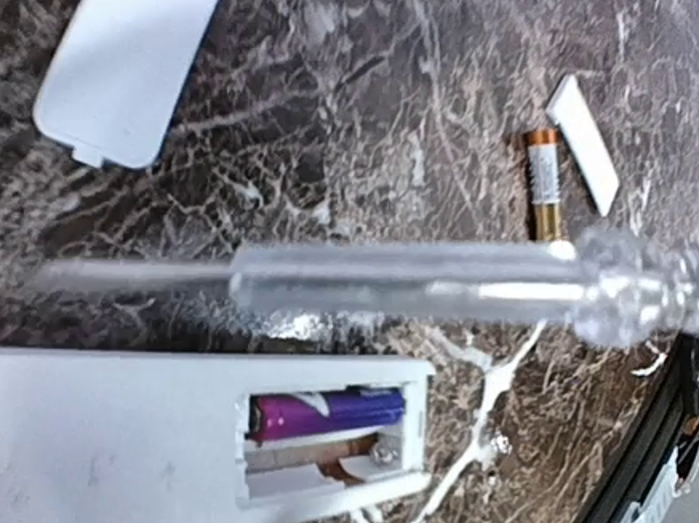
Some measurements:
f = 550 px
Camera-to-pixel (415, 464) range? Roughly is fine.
14 cm
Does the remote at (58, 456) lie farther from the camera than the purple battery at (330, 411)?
No
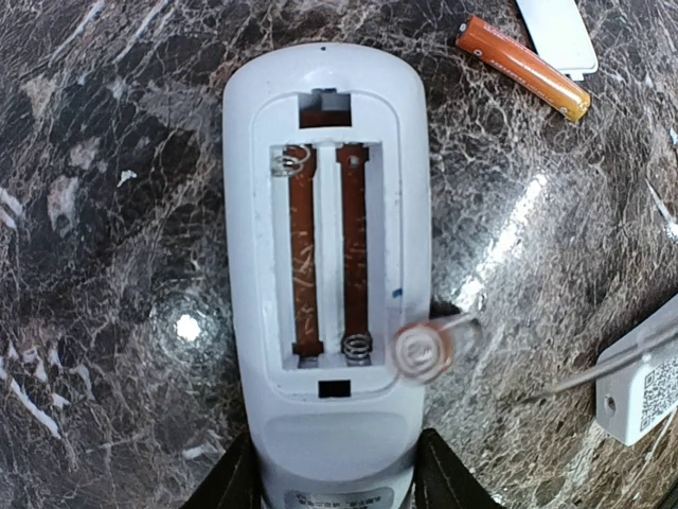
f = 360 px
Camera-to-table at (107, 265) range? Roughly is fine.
9 cm
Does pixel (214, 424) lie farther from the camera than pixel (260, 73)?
Yes
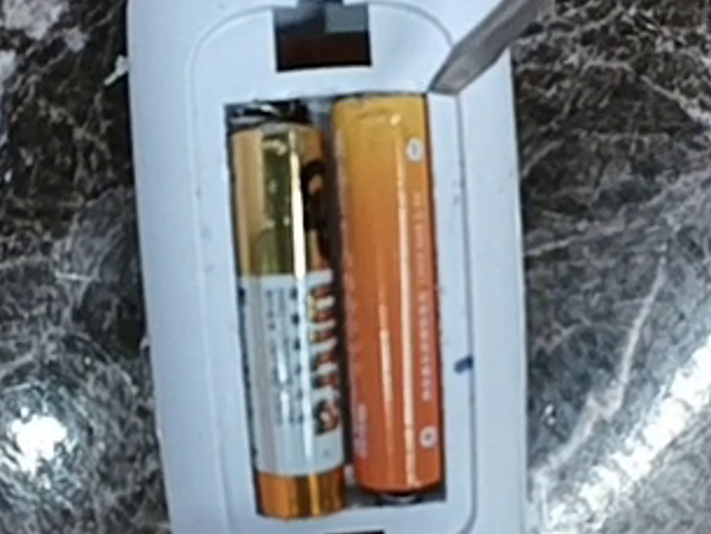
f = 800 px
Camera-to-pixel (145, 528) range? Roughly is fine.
10 cm
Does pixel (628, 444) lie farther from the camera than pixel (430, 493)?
Yes
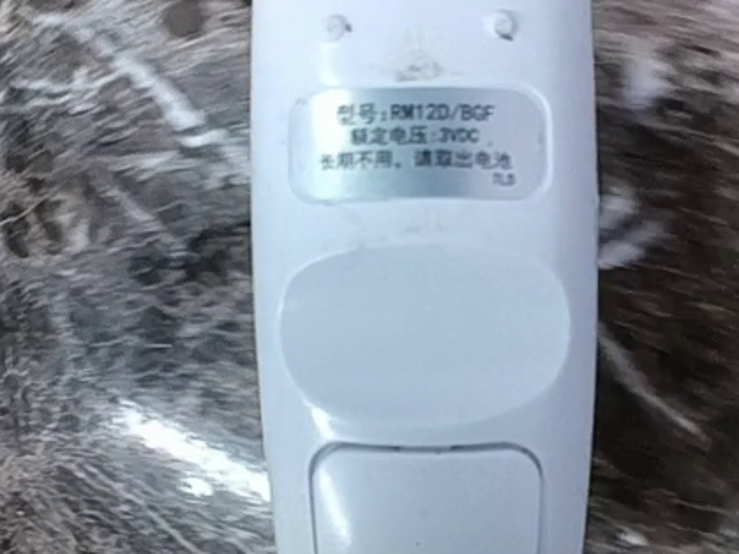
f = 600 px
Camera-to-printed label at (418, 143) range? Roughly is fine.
6 cm
